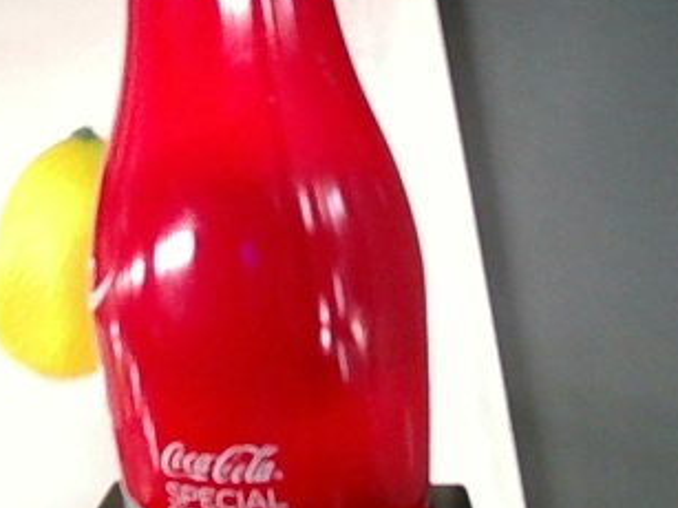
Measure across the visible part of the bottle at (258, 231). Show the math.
Real size ≈ 4.4 cm
Edges: (95, 238), (412, 225)
Apparent size = sqrt((412 - 95)^2 + (238 - 225)^2) = 317 px
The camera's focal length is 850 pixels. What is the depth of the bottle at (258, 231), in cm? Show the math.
Distance from the camera = focal length * real size / apparent size = 850 * 4.4 / 317 = 11.8 cm
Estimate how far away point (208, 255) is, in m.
0.109
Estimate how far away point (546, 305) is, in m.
0.274
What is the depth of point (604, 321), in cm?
27.0
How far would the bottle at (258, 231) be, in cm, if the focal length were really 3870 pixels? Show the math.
Distance from the camera = focal length * real size / apparent size = 3870 * 4.4 / 317 = 53.7 cm
